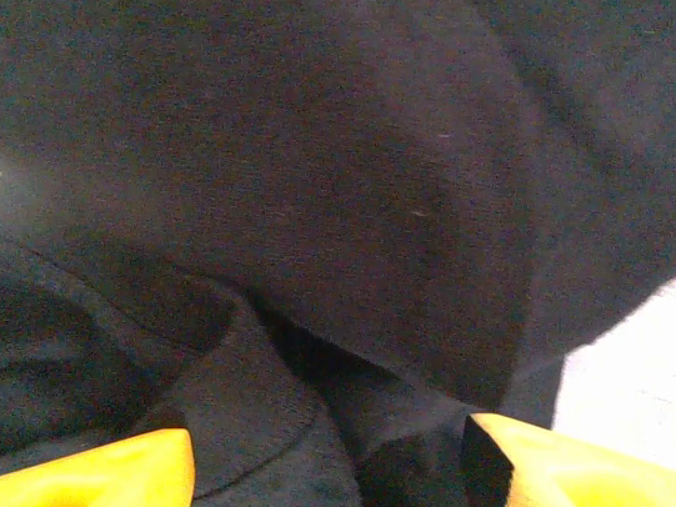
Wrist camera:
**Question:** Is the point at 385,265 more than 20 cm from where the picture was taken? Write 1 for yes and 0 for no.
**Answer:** 0

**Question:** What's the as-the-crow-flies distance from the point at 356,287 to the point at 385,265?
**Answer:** 1.0 cm

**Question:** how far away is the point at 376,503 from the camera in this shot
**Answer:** 16.0 cm

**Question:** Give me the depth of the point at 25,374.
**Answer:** 12.9 cm

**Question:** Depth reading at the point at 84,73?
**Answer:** 11.9 cm

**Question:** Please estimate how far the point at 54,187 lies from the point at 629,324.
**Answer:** 19.2 cm

